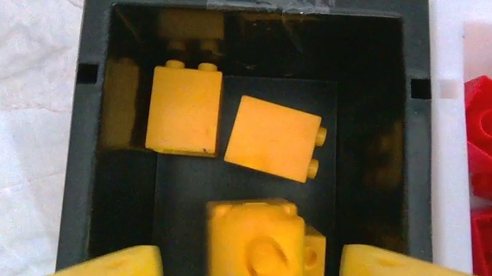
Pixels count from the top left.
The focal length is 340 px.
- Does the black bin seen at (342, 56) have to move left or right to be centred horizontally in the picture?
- Left.
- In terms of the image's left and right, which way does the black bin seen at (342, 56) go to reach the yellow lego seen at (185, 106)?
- Left.
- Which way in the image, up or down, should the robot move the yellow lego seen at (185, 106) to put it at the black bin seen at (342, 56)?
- Up.
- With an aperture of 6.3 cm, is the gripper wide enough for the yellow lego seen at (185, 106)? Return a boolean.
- True
